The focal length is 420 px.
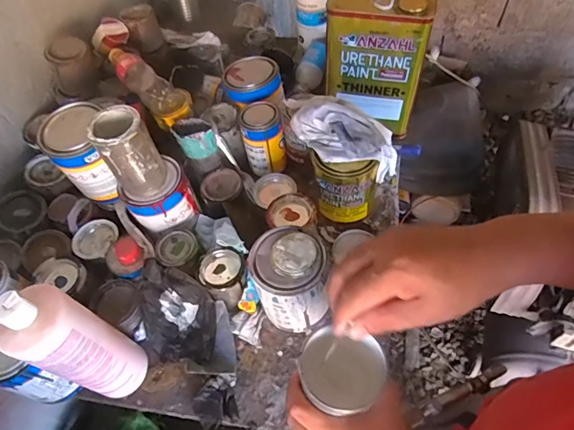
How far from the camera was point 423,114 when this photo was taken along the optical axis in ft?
4.441

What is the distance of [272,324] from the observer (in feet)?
2.115

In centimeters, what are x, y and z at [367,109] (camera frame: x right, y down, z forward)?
(15.0, -19.6, 79.0)

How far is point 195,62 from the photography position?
3.078 feet

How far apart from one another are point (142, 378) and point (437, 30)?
66.14 inches

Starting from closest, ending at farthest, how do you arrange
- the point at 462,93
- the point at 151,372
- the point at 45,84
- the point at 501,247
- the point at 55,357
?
the point at 501,247
the point at 55,357
the point at 151,372
the point at 45,84
the point at 462,93

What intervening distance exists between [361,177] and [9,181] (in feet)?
1.972

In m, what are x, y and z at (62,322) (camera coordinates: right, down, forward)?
(-0.239, 0.114, 0.451)

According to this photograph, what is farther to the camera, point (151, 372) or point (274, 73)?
point (274, 73)

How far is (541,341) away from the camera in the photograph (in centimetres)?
102.8

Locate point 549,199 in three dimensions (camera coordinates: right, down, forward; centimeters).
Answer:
(57.7, -3.4, 93.3)

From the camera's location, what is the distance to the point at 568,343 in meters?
0.896

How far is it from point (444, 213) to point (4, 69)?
4.591 ft

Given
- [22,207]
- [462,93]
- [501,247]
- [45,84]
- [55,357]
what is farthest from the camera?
[462,93]

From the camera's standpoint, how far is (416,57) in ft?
2.246

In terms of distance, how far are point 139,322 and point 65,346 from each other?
17.1 cm

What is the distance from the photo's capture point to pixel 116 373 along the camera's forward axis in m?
0.553

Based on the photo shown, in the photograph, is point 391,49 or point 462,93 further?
point 462,93

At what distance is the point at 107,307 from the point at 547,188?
93.6 centimetres

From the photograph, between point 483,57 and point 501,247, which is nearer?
point 501,247

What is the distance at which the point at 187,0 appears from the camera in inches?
40.66

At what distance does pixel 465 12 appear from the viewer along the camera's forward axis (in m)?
1.689

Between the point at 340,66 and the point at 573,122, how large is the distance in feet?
2.794
